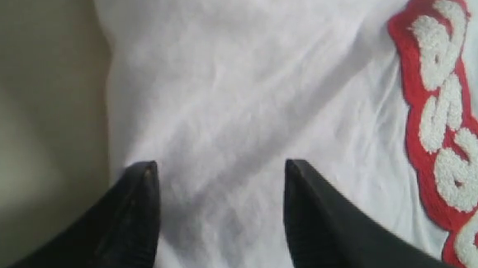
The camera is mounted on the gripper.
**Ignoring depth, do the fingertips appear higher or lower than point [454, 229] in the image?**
higher

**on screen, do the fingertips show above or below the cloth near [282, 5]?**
below

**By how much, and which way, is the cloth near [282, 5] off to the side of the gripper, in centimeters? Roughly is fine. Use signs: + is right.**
2

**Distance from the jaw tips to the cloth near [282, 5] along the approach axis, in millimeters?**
54

